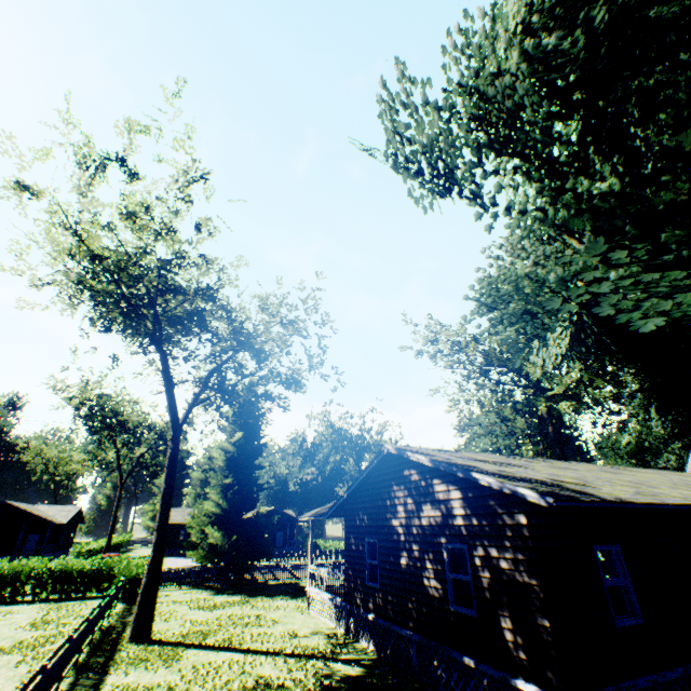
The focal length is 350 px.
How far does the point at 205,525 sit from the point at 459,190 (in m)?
28.4

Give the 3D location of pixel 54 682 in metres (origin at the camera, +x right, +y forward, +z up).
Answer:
(-7.39, 8.77, -8.57)

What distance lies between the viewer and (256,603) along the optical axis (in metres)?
20.2

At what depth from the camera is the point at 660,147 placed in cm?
880

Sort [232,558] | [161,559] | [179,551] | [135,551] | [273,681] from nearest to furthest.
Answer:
[273,681] → [161,559] → [232,558] → [179,551] → [135,551]

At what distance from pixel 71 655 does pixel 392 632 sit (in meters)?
9.82

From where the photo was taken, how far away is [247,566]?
80.8 feet

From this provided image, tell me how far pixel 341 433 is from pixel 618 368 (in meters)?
42.7

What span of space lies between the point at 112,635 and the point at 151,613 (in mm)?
2013

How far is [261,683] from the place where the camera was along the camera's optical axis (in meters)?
9.86

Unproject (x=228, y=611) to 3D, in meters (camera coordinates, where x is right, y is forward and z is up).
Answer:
(-6.18, 18.23, -14.05)

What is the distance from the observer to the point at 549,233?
50.6 ft

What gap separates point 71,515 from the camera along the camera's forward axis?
4662cm

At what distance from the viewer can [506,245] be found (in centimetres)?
1700

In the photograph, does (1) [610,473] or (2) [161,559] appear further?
(2) [161,559]

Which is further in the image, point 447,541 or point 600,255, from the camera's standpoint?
point 600,255

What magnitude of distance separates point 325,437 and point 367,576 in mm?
41611

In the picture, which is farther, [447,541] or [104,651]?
[104,651]

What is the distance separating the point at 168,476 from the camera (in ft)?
53.3

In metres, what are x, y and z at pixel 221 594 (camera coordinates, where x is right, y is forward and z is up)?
(-7.99, 22.33, -16.08)

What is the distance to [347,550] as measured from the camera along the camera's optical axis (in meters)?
15.5

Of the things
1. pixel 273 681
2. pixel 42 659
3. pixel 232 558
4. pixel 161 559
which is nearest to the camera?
pixel 273 681

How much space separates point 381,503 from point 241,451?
60.3ft
